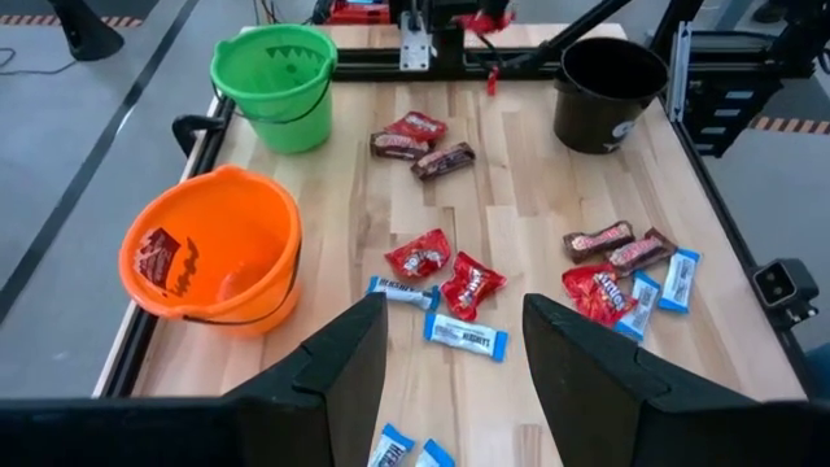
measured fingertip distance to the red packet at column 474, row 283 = 15.5 in
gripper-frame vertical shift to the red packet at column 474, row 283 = down 6.5 in
